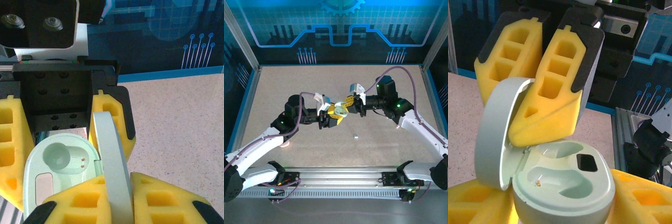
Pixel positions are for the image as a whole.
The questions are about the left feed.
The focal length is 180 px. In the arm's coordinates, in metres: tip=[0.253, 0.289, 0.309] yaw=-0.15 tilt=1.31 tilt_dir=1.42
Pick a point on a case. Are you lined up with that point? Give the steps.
Case: pixel (60, 161)
Going straight down, the gripper lands at: (123, 181)
Error right in the picture ≈ -0.036 m
Error up in the picture ≈ 0.014 m
Picture right, in the arm's axes = (cos(yaw), sin(yaw)) = (cos(-0.15), sin(-0.15)) = (0.989, -0.149)
Picture up, in the arm's axes = (-sin(yaw), cos(yaw)) = (0.149, 0.989)
Move = error right * picture right + error up * picture up = -0.036 * (0.989, -0.149) + 0.014 * (0.149, 0.989) = (-0.034, 0.019) m
Goal = tip + move = (0.253, 0.289) + (-0.034, 0.019) = (0.219, 0.308) m
Distance to move = sqrt((-0.034)^2 + 0.019^2) = 0.039 m
Lined up (within 0.02 m)? 0.039 >= 0.02, so no
